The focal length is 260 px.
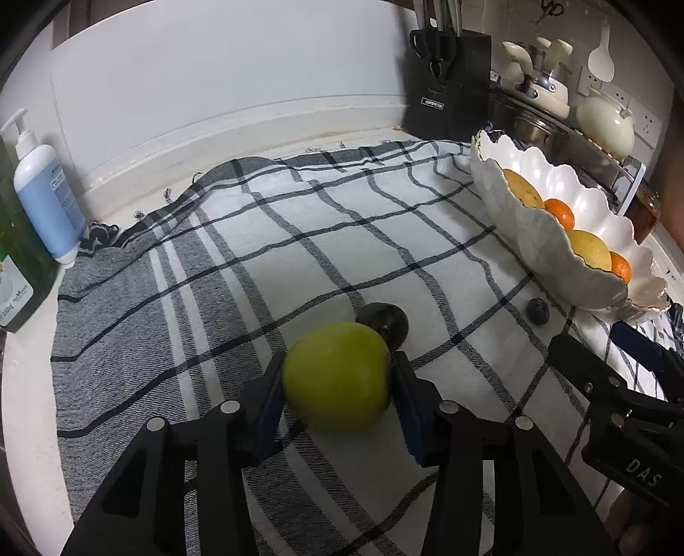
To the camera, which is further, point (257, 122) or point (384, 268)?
point (257, 122)

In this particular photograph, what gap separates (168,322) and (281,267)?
0.085 metres

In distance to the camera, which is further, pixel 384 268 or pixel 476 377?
pixel 384 268

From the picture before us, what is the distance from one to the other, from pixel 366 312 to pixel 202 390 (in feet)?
0.321

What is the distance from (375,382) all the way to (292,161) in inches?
10.37

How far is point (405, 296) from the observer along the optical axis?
0.543 feet

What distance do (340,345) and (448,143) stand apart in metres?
0.366

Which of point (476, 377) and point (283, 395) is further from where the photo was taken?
point (476, 377)

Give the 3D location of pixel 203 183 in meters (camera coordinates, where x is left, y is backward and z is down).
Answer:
(0.133, -0.220, -0.106)

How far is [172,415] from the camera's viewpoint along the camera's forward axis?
0.108 meters

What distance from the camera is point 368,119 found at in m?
0.365

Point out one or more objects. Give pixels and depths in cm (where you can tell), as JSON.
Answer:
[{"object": "green bottle", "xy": [16, 264]}, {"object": "blue soap bottle", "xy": [42, 196]}, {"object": "white scalloped bowl", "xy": [538, 239], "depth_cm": 14.1}, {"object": "small dark fruit", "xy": [538, 310], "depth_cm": 15.1}, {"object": "black knife block", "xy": [449, 84], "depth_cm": 28.7}, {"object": "dark plum", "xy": [384, 322], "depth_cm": 13.1}]

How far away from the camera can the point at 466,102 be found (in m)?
0.306

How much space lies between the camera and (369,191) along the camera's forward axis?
9.52 inches

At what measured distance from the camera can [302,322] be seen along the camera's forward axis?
0.493 feet

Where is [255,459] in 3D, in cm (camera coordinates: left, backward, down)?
(2.4, -6.2, 4.9)

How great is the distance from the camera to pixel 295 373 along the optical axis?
93 millimetres

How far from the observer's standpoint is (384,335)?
0.418ft
